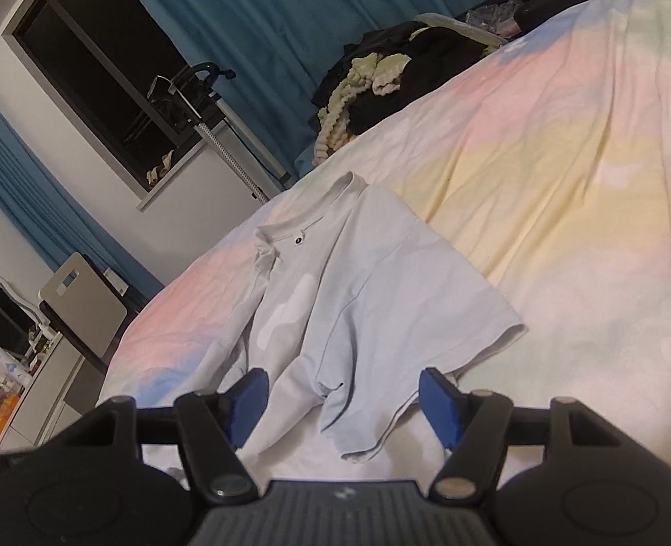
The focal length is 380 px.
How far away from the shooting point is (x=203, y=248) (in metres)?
1.934

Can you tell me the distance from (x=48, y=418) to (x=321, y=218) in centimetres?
133.5

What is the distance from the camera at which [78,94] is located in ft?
5.026

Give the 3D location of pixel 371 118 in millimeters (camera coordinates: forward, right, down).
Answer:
(1224, 122, -527)

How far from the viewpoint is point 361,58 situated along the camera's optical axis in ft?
4.198

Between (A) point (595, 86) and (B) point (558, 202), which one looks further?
(A) point (595, 86)

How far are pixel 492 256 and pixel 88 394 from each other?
1.587 meters

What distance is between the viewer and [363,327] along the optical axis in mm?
299

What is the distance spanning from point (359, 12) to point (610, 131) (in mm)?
1459

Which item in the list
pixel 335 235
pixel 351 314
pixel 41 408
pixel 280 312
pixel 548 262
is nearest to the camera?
pixel 548 262

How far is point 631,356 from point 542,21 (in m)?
1.056

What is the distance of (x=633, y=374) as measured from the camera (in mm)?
145

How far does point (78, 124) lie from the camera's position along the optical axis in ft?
5.067

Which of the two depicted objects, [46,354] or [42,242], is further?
[42,242]

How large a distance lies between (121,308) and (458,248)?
4.862 feet

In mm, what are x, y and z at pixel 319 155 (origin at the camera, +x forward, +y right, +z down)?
(1330, -60, -424)

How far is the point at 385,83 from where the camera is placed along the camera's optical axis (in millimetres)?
1142

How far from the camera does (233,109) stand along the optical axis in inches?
49.99

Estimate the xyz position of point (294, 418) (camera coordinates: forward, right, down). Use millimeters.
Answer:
(270, -31, 108)

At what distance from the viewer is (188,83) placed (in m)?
1.252

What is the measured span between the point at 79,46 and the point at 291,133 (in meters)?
1.298

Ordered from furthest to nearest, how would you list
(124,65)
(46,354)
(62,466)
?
(124,65), (46,354), (62,466)
